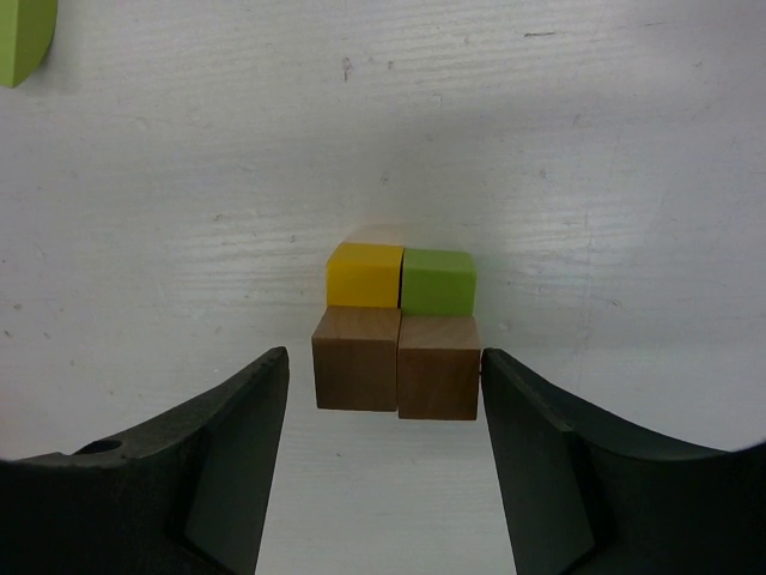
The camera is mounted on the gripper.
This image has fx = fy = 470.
How far to go forward till I'm level with the yellow cube near (365, 274)?
A. 0.02m
B. 0.04m
C. 0.08m
D. 0.16m
Answer: A.
In the photo, does the lime green cube near (438, 282) appear to the left of the hand?
A. No
B. Yes
Answer: A.
How far forward is the lime green cube near (438, 282), measured from the fingertips along where the gripper points?
A. 0.02m
B. 0.04m
Answer: A.
